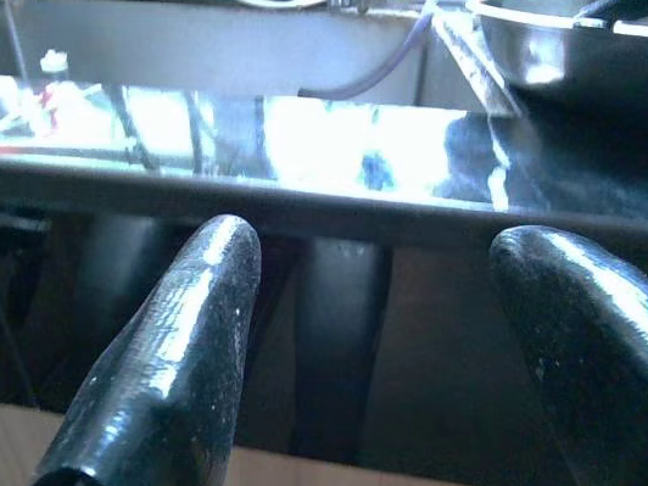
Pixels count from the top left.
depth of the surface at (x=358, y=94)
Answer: 22.2 inches
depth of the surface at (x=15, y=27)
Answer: 23.1 inches
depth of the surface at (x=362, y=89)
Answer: 22.0 inches
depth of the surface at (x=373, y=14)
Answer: 20.5 inches
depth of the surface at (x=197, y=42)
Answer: 22.3 inches
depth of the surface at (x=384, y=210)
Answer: 5.6 inches
